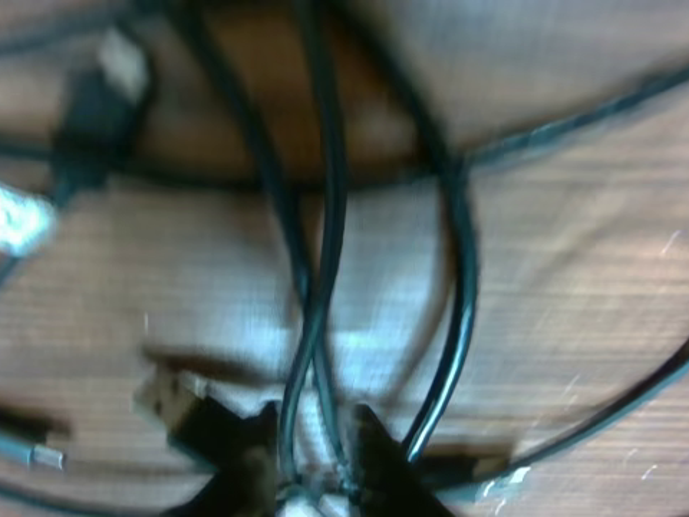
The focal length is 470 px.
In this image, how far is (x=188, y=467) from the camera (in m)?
0.131

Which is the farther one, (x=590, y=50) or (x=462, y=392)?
(x=462, y=392)

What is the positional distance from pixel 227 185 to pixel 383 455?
5.7 centimetres

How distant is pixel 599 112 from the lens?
3.43 inches

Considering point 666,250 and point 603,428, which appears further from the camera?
point 603,428

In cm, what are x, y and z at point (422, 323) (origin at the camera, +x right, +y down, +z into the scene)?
(1.8, 1.5, 10.9)

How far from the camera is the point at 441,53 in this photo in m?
0.082

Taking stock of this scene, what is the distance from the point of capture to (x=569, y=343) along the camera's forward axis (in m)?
0.113

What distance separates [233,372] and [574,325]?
0.270 ft

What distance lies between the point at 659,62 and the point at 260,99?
0.070 metres

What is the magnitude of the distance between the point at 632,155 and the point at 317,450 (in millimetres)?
102

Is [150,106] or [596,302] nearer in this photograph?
[150,106]

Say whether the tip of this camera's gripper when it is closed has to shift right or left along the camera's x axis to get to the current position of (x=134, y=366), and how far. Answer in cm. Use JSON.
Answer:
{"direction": "left", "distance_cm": 4.6}

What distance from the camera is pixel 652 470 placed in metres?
0.136

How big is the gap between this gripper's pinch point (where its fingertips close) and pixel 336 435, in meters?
0.029

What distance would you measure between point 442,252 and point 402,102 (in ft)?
0.107

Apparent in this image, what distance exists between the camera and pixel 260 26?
7.8 cm

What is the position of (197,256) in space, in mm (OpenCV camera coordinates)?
(-32, 0, 99)

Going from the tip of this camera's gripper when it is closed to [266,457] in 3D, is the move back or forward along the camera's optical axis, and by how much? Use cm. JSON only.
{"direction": "back", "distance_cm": 2.5}

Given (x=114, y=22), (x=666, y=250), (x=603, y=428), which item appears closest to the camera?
(x=114, y=22)

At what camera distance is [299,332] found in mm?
109

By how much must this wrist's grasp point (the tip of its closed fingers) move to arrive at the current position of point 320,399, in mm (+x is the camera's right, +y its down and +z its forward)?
(0, 1, 21)

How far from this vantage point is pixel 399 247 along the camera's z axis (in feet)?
0.326

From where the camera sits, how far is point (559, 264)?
0.103 meters

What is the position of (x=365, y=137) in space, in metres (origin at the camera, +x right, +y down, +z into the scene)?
(0.004, -0.023, 0.088)

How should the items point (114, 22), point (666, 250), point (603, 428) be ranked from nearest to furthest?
1. point (114, 22)
2. point (666, 250)
3. point (603, 428)
